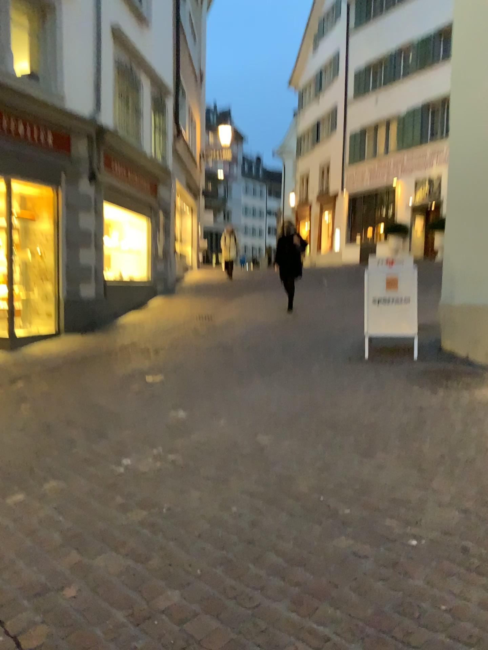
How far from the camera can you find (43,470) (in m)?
3.27

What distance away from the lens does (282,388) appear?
14.4ft

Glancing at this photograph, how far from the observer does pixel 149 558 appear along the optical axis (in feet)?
7.36

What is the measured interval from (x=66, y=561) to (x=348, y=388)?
8.63 ft

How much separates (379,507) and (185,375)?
8.62ft

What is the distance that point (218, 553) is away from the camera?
7.32 ft

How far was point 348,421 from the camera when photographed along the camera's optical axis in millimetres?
3732

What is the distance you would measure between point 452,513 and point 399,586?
0.63 m

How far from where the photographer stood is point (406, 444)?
329 cm

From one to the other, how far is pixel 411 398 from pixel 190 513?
214 centimetres

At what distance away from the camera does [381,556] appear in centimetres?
212

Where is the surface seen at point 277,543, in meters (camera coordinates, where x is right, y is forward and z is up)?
(0.14, 2.27, -0.95)

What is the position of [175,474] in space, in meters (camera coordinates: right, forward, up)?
(-0.38, 3.04, -0.89)

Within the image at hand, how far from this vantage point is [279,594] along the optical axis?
1.93 metres

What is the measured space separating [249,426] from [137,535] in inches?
56.0

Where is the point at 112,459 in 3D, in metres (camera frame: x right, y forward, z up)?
(-0.82, 3.35, -0.88)

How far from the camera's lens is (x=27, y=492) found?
296 cm
